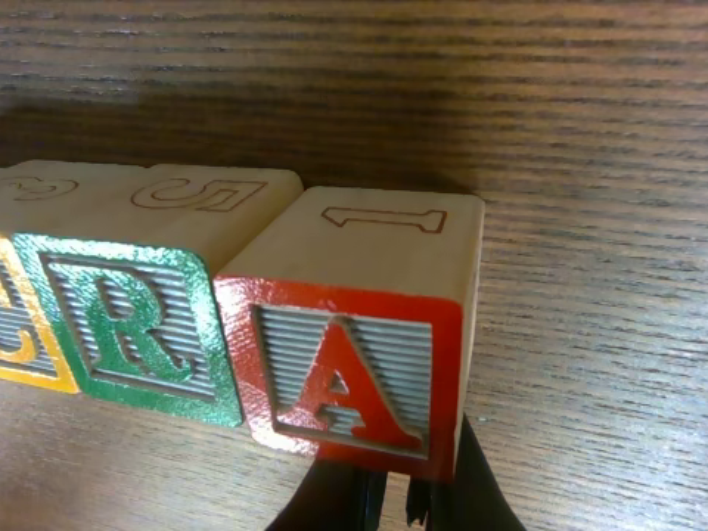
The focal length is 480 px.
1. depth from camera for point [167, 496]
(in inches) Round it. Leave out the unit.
6
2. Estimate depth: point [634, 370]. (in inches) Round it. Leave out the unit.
3
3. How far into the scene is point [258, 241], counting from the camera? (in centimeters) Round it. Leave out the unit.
7
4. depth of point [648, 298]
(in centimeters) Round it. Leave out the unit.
8
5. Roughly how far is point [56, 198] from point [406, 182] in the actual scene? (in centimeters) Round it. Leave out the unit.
6
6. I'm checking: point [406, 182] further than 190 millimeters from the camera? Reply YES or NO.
NO
